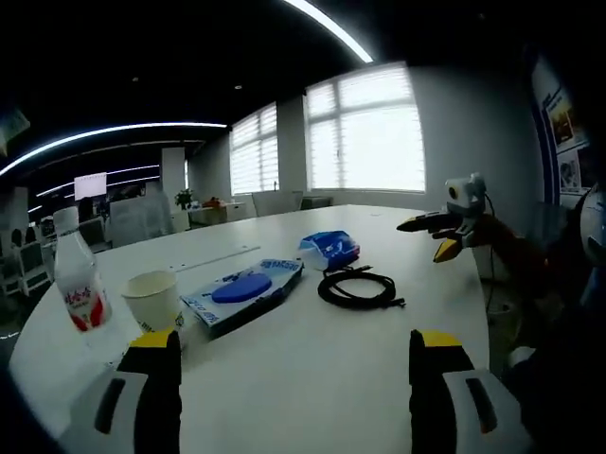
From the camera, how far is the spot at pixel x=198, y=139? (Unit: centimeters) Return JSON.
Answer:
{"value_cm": 488.7}
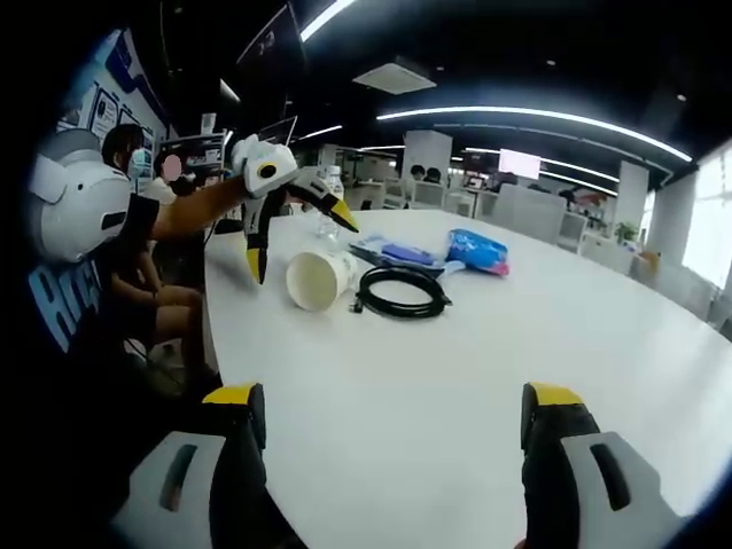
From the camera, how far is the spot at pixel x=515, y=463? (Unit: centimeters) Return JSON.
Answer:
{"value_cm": 10.9}
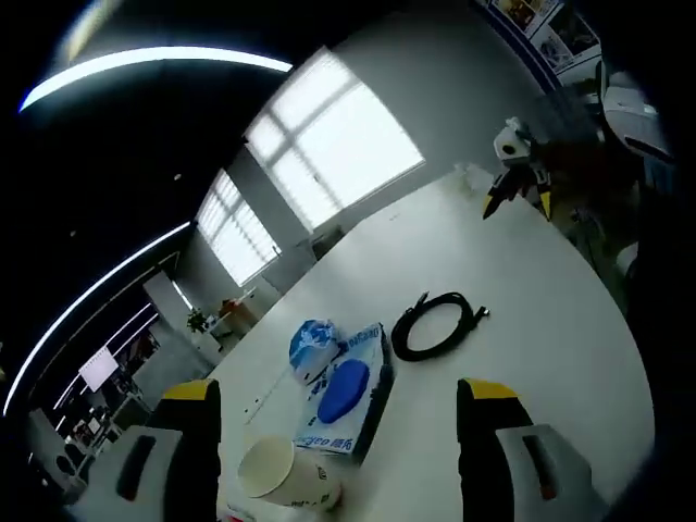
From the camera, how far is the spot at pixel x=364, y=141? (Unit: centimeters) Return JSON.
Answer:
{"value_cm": 212.8}
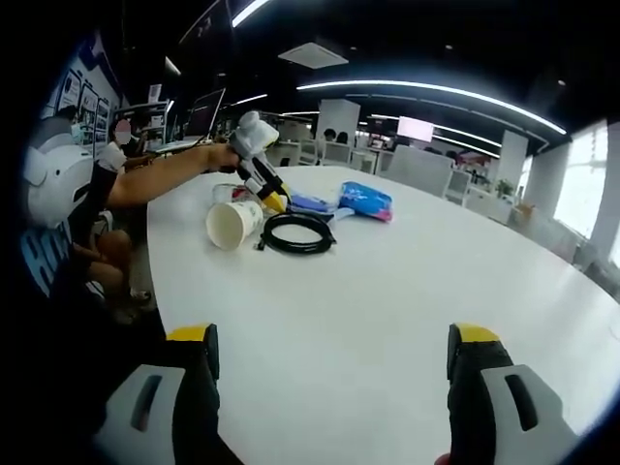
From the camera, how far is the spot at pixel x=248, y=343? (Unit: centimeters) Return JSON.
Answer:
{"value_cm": 15.9}
